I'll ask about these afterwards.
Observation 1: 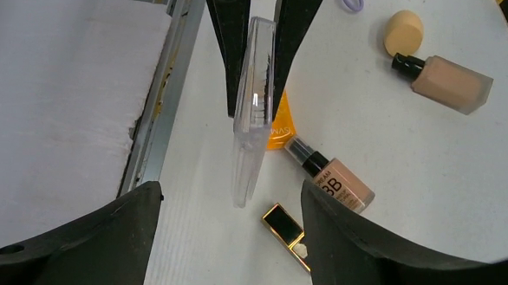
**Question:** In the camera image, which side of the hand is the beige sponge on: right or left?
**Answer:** right

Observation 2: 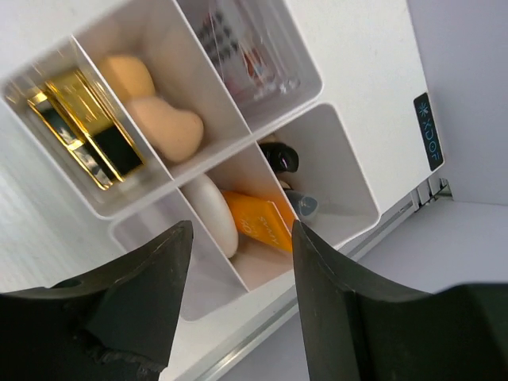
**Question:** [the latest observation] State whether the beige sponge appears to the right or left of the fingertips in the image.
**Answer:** left

